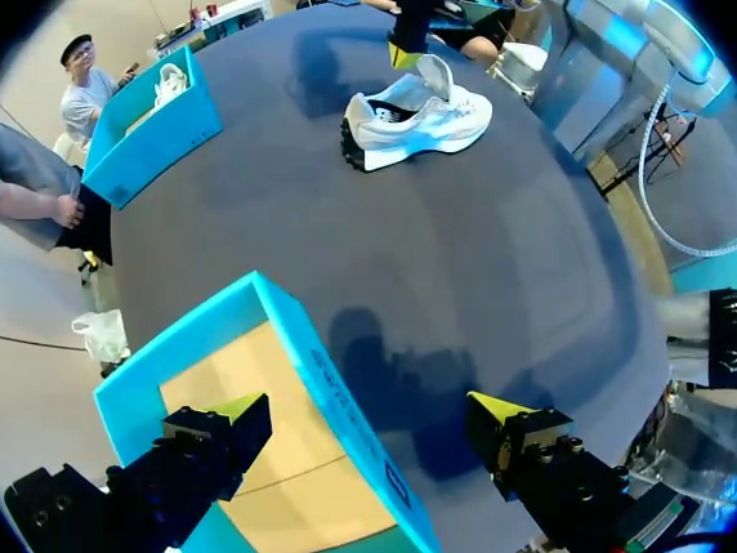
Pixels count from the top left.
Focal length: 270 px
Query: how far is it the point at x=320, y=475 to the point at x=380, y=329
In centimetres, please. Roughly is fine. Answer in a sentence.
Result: Going straight from the point at x=320, y=475 to the point at x=380, y=329 covers 22 cm.
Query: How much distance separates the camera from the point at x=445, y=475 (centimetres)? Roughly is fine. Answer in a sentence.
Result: From the viewpoint of this photo, the point at x=445, y=475 is 30 cm away.
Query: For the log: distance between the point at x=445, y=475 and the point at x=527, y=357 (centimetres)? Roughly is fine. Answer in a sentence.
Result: The segment joining the point at x=445, y=475 and the point at x=527, y=357 has a length of 21 cm.
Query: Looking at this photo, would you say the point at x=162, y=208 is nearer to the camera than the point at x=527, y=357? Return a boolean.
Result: false
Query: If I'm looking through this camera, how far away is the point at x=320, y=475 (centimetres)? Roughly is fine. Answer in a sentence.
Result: The point at x=320, y=475 appears at a camera distance of 29 cm.
